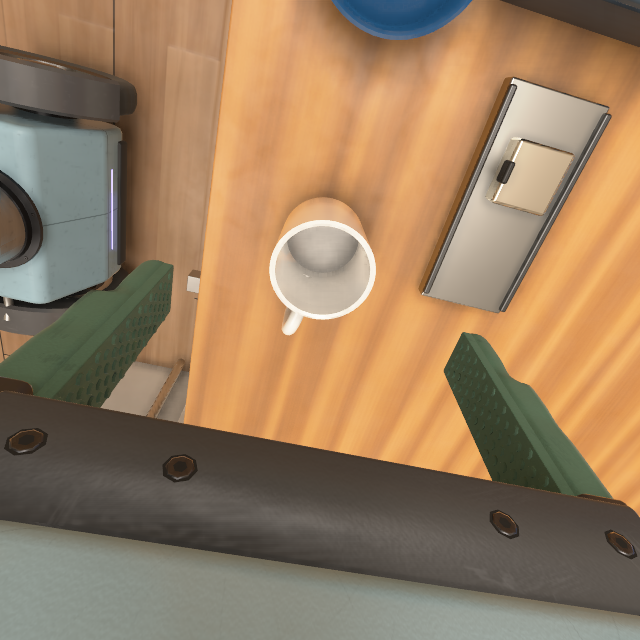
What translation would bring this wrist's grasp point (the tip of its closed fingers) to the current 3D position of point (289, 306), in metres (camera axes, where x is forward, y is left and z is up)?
(0.141, 0.022, 0.011)

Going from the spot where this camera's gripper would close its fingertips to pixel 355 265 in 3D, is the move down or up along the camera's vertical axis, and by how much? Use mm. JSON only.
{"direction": "up", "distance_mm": 47}

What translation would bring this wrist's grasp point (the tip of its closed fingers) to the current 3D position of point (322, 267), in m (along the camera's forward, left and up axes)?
(0.212, -0.003, 0.049)

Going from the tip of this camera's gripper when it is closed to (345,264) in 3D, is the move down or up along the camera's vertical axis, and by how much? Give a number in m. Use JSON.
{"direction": "up", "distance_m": 0.051}

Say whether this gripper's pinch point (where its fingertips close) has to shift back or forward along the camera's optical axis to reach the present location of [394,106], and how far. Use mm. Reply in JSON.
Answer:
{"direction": "forward", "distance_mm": 153}

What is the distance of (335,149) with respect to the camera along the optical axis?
1.053 feet

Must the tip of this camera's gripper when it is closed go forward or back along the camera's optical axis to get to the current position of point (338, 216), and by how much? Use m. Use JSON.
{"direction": "forward", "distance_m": 0.127}

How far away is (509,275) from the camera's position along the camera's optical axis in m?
0.36

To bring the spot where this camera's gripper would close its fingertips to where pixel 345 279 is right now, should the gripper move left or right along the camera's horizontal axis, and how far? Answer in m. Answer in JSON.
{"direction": "right", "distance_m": 0.023}

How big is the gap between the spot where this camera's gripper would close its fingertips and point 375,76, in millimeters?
237

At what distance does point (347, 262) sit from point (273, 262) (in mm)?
103

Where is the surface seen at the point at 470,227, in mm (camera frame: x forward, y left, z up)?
(336, -128, 79)

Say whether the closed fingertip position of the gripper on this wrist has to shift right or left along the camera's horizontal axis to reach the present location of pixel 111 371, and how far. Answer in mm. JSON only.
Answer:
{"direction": "left", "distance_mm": 55}

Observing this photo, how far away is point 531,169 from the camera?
29.6 centimetres

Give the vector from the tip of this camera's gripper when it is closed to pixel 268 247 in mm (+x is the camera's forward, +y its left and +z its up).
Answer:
(209, 47, 67)

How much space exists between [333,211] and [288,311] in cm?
10.1

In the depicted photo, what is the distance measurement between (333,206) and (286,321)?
0.10 m

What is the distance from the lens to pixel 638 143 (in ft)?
1.04

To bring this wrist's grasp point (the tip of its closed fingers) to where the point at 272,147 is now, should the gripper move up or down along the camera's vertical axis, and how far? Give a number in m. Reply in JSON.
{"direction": "up", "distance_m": 0.141}

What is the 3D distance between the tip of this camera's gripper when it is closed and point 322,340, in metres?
0.26
